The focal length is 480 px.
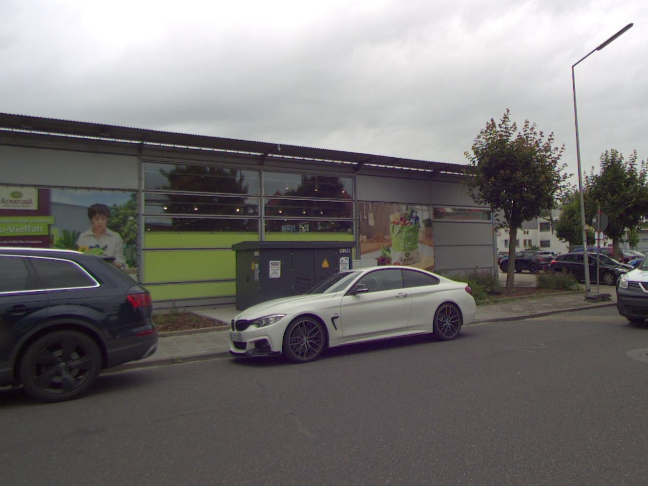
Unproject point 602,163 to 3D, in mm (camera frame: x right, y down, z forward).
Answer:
(14802, -4044, 23902)

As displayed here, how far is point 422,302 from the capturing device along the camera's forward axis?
8.30 meters

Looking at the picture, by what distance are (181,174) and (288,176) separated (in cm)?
374

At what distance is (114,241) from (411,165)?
11241 mm

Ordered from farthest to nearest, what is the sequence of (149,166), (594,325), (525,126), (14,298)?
(525,126), (149,166), (594,325), (14,298)

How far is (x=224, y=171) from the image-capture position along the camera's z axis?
1985 cm

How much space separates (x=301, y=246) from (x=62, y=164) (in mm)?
7011

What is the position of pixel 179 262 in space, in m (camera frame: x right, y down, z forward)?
(-4.42, 0.56, 15.64)

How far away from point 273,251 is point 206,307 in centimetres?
317

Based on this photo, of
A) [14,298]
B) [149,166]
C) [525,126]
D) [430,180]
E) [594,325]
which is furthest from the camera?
[430,180]

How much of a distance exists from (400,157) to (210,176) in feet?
25.3

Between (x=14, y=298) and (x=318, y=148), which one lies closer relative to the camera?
(x=14, y=298)

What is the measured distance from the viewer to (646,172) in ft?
73.5

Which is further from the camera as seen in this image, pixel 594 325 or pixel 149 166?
pixel 149 166

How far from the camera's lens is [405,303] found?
812 cm

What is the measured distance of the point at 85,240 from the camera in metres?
14.5

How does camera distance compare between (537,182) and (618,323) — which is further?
(537,182)

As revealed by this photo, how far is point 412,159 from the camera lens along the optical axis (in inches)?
730

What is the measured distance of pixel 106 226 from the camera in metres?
14.7

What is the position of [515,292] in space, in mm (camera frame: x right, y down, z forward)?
(6503, 1623, 15699)

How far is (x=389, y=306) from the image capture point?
8.00 metres

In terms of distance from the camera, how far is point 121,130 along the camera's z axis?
13975 mm

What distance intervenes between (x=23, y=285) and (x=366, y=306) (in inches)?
177
